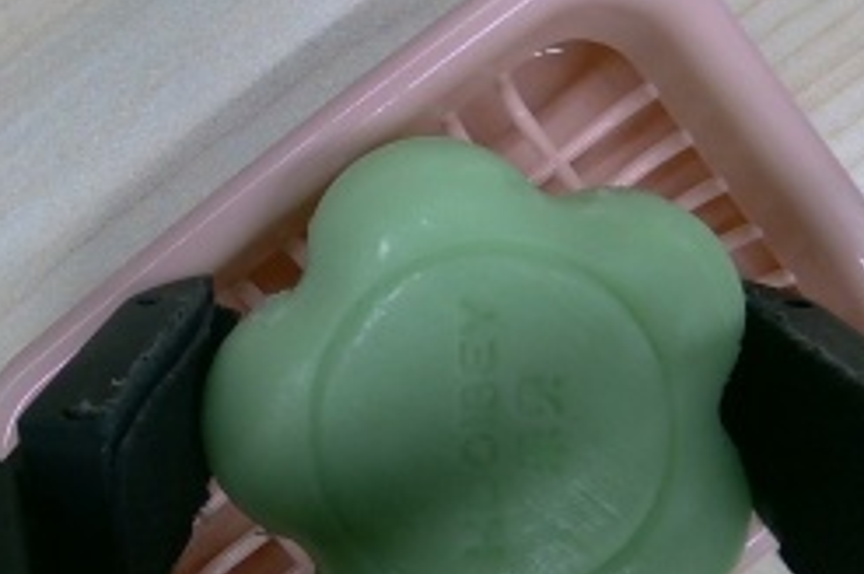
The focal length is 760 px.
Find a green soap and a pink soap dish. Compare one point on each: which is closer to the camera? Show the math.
Green soap: at (463, 428), depth ≈ 7.7 cm
Pink soap dish: at (592, 71), depth ≈ 11.8 cm
Comparison: 7.7 < 11.8
Closer to the camera: green soap
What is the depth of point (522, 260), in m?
0.076
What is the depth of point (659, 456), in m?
0.079
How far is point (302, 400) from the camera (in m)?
0.076
